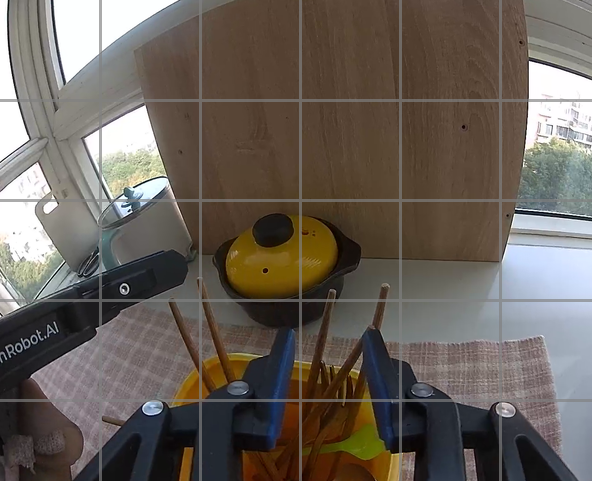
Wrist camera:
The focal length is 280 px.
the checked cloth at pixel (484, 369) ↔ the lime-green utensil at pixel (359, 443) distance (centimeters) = 20
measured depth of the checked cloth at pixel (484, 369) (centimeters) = 24
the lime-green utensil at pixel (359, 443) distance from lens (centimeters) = 14
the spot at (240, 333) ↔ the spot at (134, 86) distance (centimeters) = 46
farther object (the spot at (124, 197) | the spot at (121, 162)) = spot at (121, 162)
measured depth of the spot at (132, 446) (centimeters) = 5
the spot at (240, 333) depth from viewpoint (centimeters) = 37
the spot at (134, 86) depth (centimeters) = 40
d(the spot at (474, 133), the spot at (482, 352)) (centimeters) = 26
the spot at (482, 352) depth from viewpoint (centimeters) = 26
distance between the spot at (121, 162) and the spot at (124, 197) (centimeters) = 18
